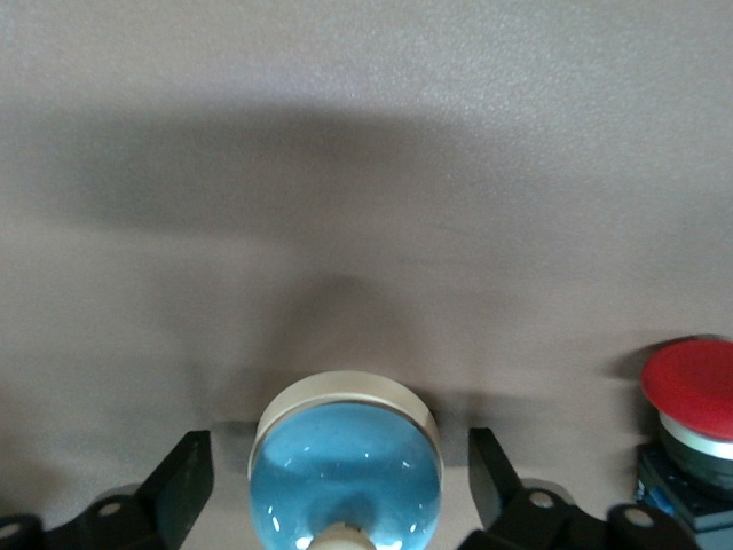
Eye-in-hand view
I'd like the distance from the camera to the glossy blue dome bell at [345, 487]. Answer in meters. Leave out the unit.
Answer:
0.114
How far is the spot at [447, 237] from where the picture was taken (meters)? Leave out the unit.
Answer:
0.123
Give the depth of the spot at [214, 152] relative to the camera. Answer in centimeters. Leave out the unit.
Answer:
11.6
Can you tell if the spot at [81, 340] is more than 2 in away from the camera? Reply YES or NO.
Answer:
YES
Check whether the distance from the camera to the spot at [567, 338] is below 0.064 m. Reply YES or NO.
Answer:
NO
